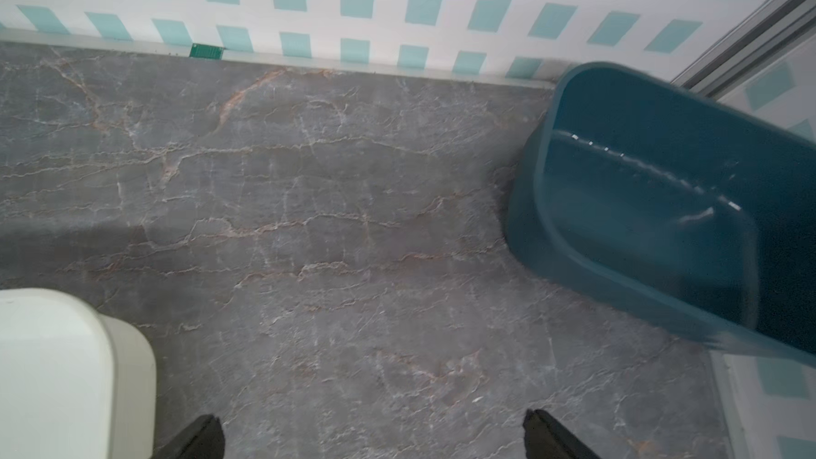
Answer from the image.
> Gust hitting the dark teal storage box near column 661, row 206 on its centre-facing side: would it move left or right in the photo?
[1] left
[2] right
2
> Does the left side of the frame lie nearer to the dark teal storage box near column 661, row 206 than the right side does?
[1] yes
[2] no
2
